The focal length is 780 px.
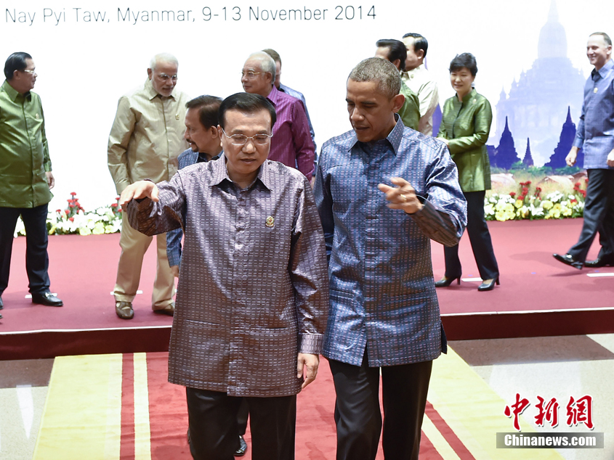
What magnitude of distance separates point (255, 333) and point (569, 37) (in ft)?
24.9

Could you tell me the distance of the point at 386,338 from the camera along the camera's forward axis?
2.33 m

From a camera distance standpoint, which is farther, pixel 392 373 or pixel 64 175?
pixel 64 175

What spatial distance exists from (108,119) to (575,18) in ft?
17.0

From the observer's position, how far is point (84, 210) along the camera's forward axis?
795cm

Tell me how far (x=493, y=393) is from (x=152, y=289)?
2528mm

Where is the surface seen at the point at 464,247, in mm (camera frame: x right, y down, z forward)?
(1356, 153, 6739)

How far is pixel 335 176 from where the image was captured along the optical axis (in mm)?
2402

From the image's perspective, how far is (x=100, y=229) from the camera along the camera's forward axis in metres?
7.71

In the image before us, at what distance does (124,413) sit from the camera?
352 cm

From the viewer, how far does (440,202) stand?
2214 mm

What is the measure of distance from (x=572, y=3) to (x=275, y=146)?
18.5 ft

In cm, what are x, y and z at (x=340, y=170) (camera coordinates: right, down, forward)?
(10, -18, 239)

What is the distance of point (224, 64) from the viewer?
7971 mm

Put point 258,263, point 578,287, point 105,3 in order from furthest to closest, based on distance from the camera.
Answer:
point 105,3 → point 578,287 → point 258,263

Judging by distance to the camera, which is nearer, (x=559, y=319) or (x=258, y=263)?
(x=258, y=263)

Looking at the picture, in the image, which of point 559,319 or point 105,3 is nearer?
point 559,319

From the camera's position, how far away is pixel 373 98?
230 centimetres

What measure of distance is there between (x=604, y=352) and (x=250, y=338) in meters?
2.94

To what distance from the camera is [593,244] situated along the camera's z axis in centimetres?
676

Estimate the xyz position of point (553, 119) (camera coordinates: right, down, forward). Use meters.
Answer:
(2.76, -1.24, 8.79)

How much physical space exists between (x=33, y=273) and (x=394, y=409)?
3.19m

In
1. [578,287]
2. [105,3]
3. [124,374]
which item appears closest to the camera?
[124,374]
